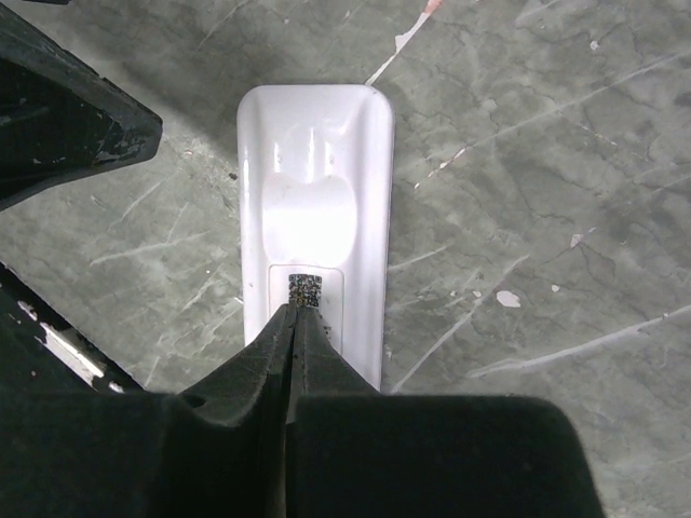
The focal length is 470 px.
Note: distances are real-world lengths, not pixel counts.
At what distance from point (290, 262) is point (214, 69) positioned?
0.072m

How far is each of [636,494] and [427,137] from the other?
6.03 inches

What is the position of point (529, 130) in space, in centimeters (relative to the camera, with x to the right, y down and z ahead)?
(5.7, -4.0, 14.9)

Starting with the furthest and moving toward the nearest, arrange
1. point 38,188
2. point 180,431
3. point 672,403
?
point 672,403
point 38,188
point 180,431

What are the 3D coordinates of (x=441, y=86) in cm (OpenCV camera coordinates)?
(3.0, -5.4, 14.9)

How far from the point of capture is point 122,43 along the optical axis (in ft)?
0.515

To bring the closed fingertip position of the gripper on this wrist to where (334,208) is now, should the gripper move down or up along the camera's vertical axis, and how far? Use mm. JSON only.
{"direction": "up", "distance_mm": 33}

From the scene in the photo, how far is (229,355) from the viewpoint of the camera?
0.611 ft

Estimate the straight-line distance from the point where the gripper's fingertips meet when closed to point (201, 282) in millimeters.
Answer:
52

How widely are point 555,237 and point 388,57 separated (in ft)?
0.261

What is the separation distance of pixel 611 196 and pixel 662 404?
0.077 metres

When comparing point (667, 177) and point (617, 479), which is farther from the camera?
point (617, 479)

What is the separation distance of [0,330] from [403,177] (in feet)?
0.614

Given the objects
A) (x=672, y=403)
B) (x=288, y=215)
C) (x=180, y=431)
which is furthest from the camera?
(x=672, y=403)

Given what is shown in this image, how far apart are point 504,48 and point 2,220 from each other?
0.200 metres

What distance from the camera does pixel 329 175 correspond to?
0.140 meters

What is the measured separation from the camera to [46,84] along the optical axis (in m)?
0.084

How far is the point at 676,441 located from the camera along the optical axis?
0.564ft

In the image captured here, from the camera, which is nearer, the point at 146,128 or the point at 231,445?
the point at 231,445

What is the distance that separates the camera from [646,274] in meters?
0.157

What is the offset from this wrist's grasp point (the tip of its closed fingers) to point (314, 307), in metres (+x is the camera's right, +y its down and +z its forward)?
(0.006, -0.003, 0.001)

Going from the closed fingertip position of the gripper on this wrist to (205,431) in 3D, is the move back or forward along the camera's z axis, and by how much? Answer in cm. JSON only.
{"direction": "back", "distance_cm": 10.8}

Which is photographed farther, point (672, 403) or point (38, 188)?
point (672, 403)

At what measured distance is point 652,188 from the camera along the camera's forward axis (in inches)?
5.88

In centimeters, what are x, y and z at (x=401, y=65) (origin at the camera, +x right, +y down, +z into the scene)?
(1.7, -6.1, 14.8)

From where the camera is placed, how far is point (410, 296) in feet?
0.556

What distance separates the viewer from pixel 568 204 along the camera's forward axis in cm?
15.4
